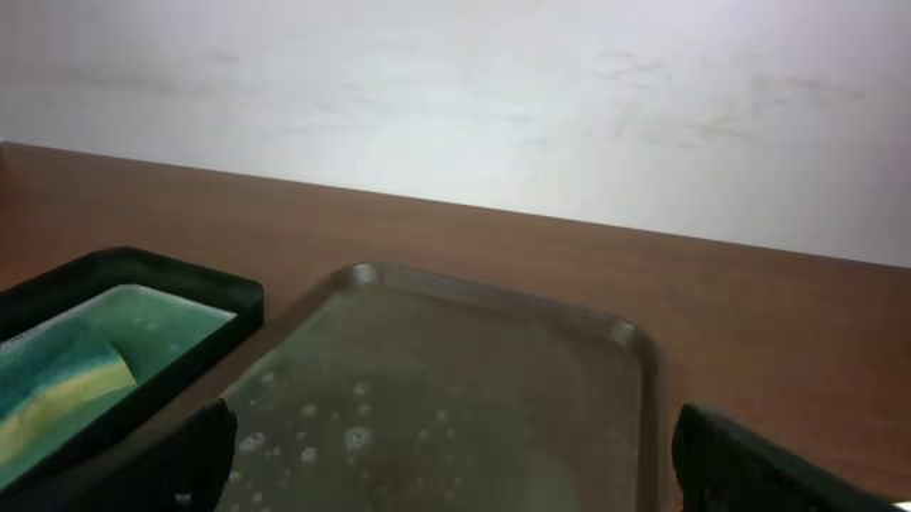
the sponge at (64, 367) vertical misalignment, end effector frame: 5 inches down
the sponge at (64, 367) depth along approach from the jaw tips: 7 inches
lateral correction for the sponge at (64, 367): Left
